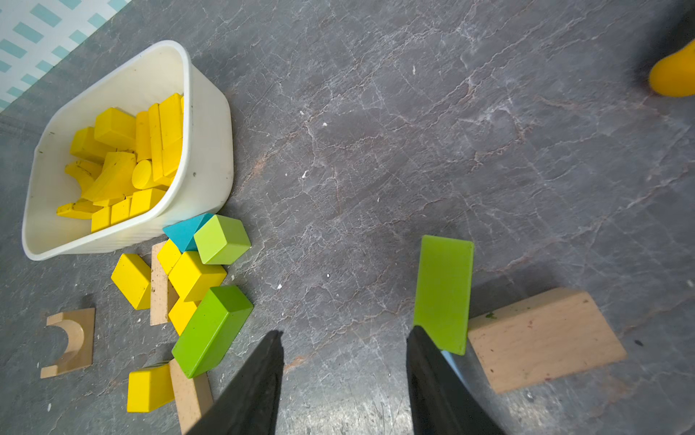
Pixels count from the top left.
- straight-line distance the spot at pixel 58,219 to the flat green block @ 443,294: 42 centimeters
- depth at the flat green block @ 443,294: 14 centimeters
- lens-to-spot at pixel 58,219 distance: 29 centimeters
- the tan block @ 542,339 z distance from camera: 12 centimeters
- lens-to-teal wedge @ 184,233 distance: 22 centimeters
